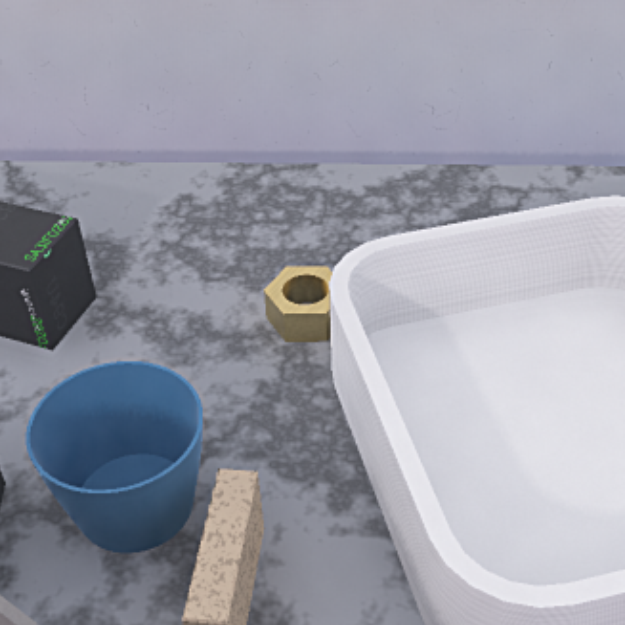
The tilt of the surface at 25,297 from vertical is 0°.
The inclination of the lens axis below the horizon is 42°.
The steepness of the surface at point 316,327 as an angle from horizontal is 90°.
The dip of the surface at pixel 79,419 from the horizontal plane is 79°.
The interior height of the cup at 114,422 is 4.2cm.
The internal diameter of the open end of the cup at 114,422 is 5.9cm.
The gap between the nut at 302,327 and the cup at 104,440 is 7.7cm.
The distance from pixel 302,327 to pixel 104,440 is 10.2cm.
